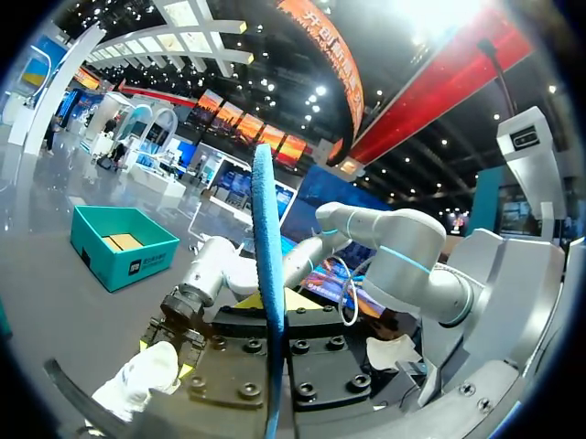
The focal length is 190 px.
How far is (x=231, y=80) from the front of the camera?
5.049 metres

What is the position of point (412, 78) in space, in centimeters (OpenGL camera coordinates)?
(260.4, 291.1, -255.0)

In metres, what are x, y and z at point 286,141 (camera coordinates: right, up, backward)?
(-0.013, 2.834, -6.696)

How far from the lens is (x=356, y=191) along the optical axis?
7.225 feet

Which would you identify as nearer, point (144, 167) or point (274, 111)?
point (144, 167)

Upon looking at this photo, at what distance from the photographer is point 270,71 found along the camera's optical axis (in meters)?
4.360

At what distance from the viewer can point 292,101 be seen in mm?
5330

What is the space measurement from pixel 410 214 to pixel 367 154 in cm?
630.9

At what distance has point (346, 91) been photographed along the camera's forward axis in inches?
138.72

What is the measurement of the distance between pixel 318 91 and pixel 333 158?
104.59 inches

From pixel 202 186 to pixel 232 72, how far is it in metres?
3.866

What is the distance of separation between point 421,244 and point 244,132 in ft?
23.235

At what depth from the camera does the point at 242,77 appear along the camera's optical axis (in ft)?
16.219

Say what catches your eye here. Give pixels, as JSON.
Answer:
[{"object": "shoe", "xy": [138, 385]}, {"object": "insole", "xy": [266, 230]}]

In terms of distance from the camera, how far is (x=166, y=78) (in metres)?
4.978

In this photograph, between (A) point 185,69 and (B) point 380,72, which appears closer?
(B) point 380,72

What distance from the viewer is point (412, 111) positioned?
317.2 centimetres

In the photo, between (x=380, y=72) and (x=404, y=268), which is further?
(x=380, y=72)
